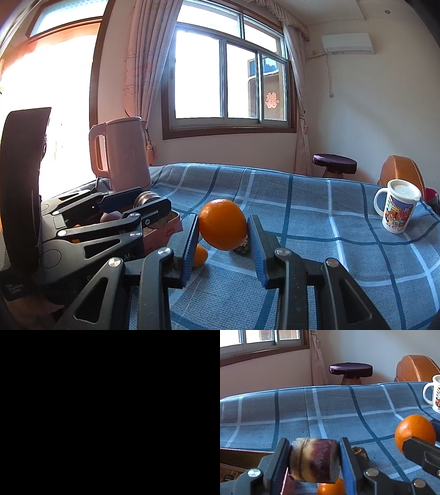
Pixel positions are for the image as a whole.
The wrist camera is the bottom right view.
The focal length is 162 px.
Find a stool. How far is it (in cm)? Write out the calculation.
Position in the image: (351, 371)
Edge pixels: (330, 374), (372, 374)
Apparent span = 372 - 330 = 42 px
Real span ~ 56.6 cm
Depth = focal length * real span / apparent span = 162 * 56.6 / 42 = 218.3 cm
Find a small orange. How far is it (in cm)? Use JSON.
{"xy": [331, 491], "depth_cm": 17.1}
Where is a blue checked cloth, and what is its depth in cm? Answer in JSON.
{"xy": [318, 411], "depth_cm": 40.8}
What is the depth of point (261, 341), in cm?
156.1
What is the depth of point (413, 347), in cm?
202.0
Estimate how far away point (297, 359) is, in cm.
212.7
